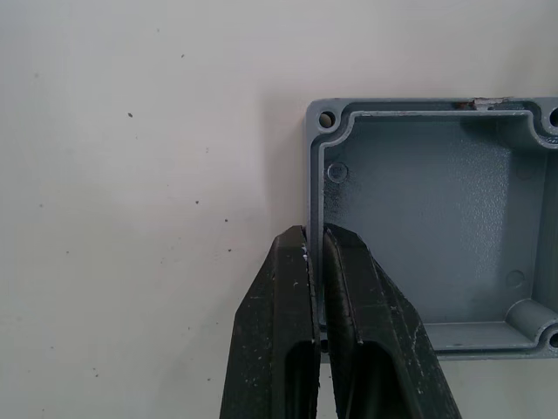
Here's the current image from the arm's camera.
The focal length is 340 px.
**Question:** Of the spot at <294, 316> and the spot at <174, 62>, which sits deeper in the scene? Answer in a sentence.
**Answer:** Of the two, the spot at <294, 316> and the spot at <174, 62>, the farther is the spot at <174, 62>.

**Question:** how far away is the lid seen at <427, 227> from the camera in this shot
Answer in a sentence.
**Answer:** The distance from the camera to the lid seen at <427, 227> is 0.100 m.

**Question:** Find the distance between the spot at <254, 290> and the camera. Answer in a sentence.
**Answer:** The distance from the camera to the spot at <254, 290> is 0.071 m.

